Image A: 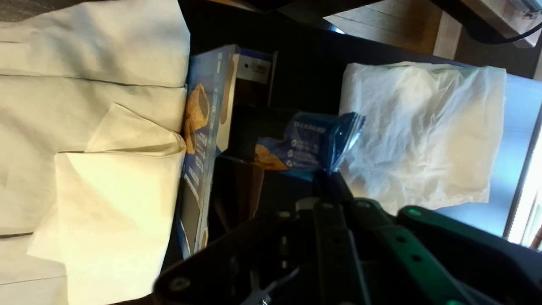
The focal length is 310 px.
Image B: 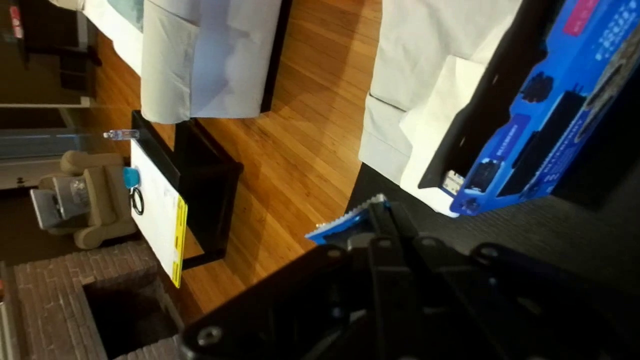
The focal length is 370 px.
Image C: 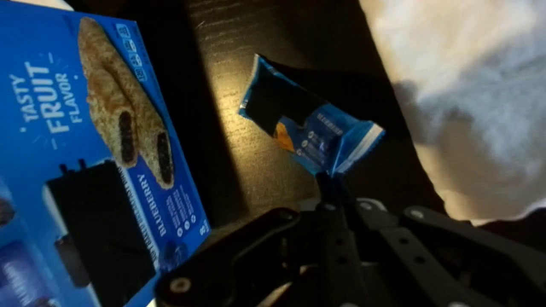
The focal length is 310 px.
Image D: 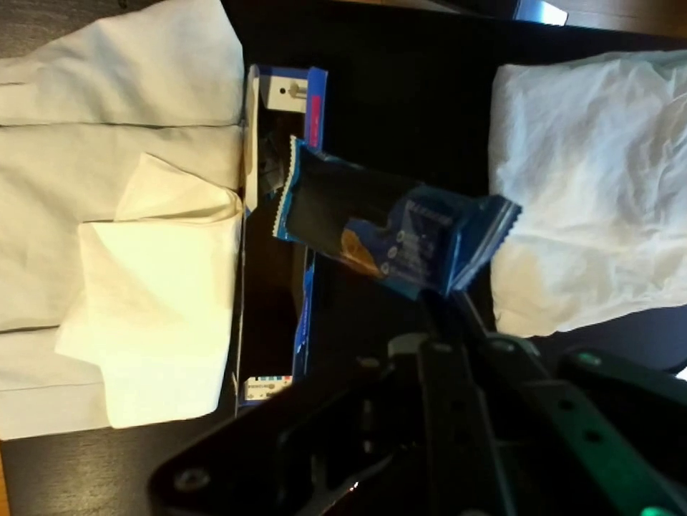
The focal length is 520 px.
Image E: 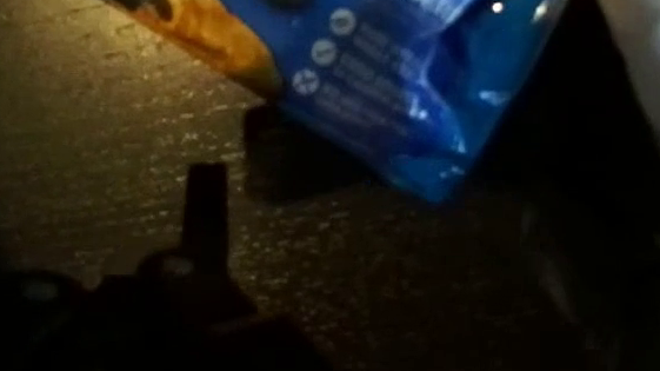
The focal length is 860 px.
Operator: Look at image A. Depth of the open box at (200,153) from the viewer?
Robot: About 255 mm.
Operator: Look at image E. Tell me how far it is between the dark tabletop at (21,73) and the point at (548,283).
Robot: About 115 mm.
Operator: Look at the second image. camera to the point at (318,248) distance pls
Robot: About 124 mm.
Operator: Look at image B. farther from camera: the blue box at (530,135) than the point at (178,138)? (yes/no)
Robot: No.
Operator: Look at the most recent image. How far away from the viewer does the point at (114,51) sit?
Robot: About 174 mm.
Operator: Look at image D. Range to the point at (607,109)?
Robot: About 467 mm.
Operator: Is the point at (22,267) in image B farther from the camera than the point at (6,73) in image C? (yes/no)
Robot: Yes.
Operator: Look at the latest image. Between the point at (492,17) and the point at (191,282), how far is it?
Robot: About 66 mm.
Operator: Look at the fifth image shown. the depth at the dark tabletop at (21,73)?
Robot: About 180 mm.
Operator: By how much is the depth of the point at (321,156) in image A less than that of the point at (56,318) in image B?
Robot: 2722 mm.
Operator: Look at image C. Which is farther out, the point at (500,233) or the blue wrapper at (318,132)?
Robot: The point at (500,233).
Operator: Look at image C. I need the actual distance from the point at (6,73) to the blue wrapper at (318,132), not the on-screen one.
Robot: About 159 mm.
